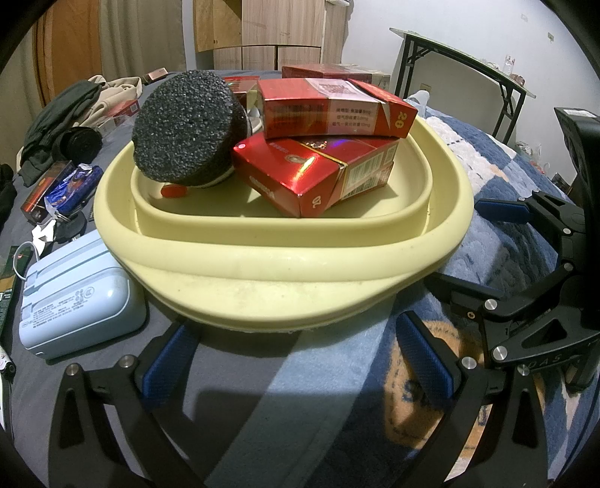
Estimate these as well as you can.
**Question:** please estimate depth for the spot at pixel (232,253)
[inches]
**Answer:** 2.9 inches or so.

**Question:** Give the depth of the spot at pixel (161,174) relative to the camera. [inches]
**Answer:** Close to 3.9 inches.

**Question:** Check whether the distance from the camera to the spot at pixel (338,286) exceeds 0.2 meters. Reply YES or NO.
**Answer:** NO

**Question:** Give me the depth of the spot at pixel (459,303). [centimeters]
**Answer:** I'd estimate 9.0 centimeters.

